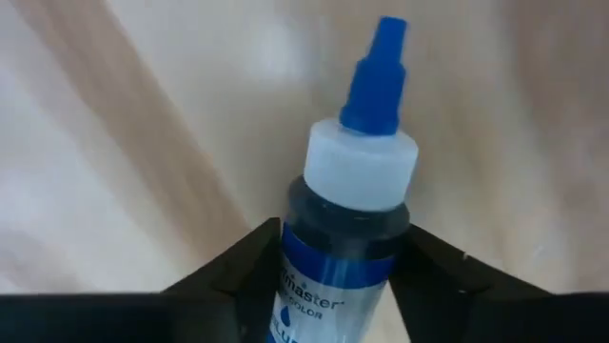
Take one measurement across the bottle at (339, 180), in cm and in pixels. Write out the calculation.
Actual size: about 2.6 cm
Edges: (302, 175), (405, 191)
Apparent size = sqrt((405 - 302)^2 + (191 - 175)^2) = 104 px
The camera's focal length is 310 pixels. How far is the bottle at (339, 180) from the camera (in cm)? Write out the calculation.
Depth = focal length * actual size / apparent size = 310 * 2.6 / 104 = 7.8 cm
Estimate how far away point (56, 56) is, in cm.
9.7
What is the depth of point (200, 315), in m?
0.042
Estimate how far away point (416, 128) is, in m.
0.094
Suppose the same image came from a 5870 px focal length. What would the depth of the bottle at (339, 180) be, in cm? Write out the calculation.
Depth = focal length * actual size / apparent size = 5870 * 2.6 / 104 = 146.8 cm
